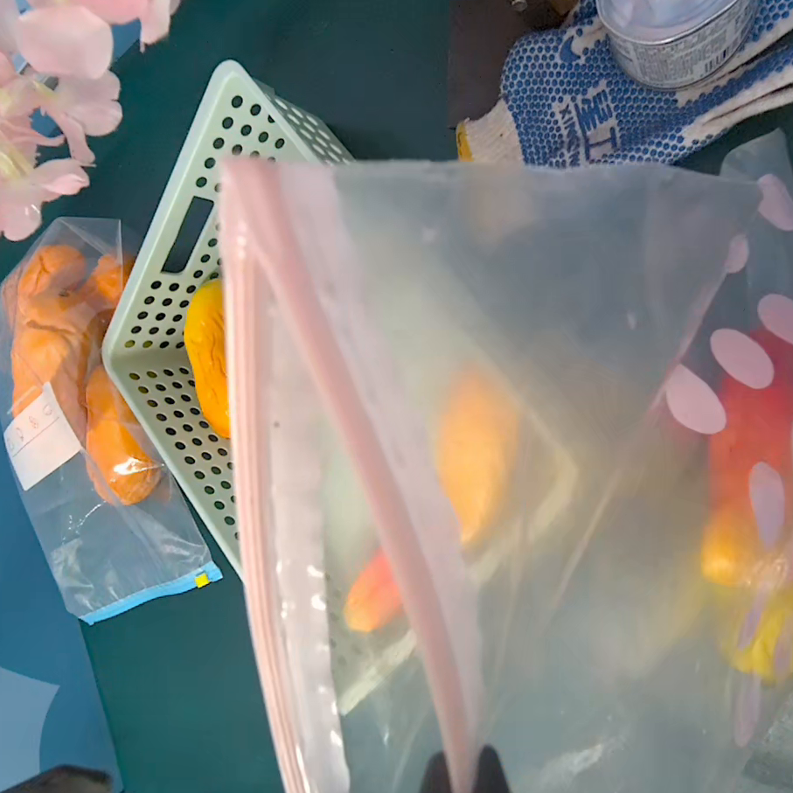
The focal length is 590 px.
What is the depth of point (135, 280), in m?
0.46
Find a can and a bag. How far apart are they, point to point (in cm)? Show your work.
Can: pixel (668, 55), depth ~ 28.1 cm
Bag: pixel (114, 525), depth ~ 53.6 cm
Gap across the image ~ 47.3 cm
Depth gap = 53.6 - 28.1 = 25.5 cm
Total distance = sqrt(gap across the image**2 + depth gap**2) = sqrt(47.3**2 + 25.5**2) = 53.7 cm
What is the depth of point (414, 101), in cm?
39.6
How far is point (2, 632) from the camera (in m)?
0.71
